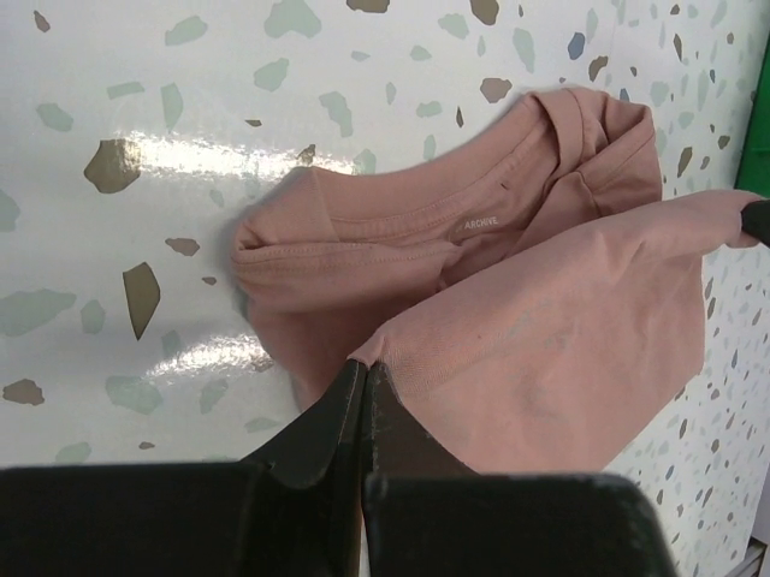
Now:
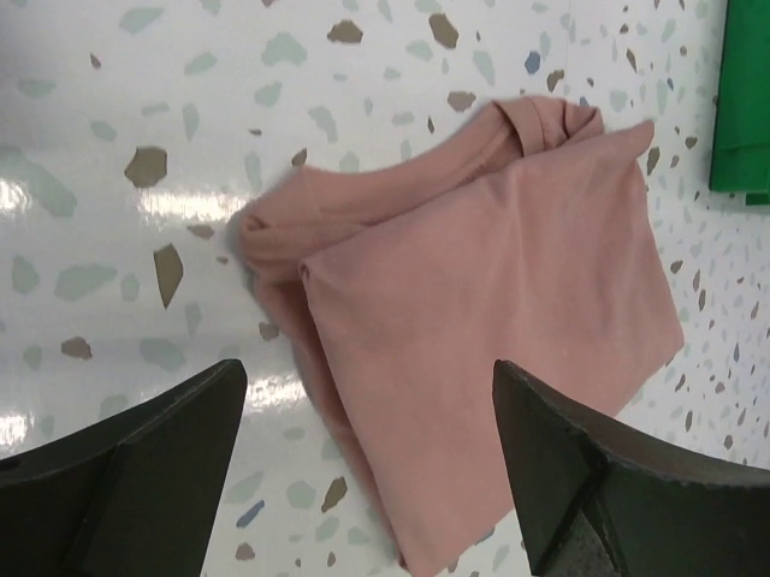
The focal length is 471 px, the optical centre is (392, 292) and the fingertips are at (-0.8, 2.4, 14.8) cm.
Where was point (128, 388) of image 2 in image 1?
[91, 434]
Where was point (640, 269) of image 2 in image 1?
[679, 300]
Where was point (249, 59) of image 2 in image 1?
[249, 28]
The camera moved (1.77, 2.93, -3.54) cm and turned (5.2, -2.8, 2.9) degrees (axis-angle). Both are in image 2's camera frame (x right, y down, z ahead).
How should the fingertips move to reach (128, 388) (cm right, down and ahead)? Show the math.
Same point in image 1: (91, 434)
Lens distortion: small
Corrected for the turn = (91, 434) rotated by (-5.2, 2.8, -2.9) degrees = (122, 492)
Parallax in y = 492 - 388 = 104 px
Pixels from centre = 492 - 292 = 200 px
Depth = (focal length * move down - pixels from centre * move ahead) / parallax = (471 * 2.93 - 200 * (-3.54)) / 104 = (1380.03 - (-708)) / 104 = 2088.03 / 104 = 20.1 cm
Right of the camera ~ -11.4 cm
Down from the camera ~ 4.2 cm
Offset = (right, down, depth) - fingertips = (-11.4, 4.2, 20.1) - (-0.8, 2.4, 14.8) = (-10.6, 1.8, 5.3) cm
Would closing now pinch that exact spot? no
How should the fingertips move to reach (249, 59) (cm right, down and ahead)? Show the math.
Same point in image 1: (249, 28)
Lens distortion: small
Corrected for the turn = (249, 28) rotated by (-5.2, 2.8, -2.9) degrees = (268, 91)
Parallax in y = 91 - 59 = 32 px
Pixels from centre = 91 - 292 = -201 px
Depth = (focal length * move down - pixels from centre * move ahead) / parallax = (471 * 2.93 - (-201) * (-3.54)) / 32 = (1380.03 - 711.54) / 32 = 668.49 / 32 = 20.9 cm
Right of the camera ~ -6.4 cm
Down from the camera ~ -10.5 cm
Offset = (right, down, depth) - fingertips = (-6.4, -10.5, 20.9) - (-0.8, 2.4, 14.8) = (-5.6, -12.9, 6.1) cm
Would closing now pinch that exact spot? no
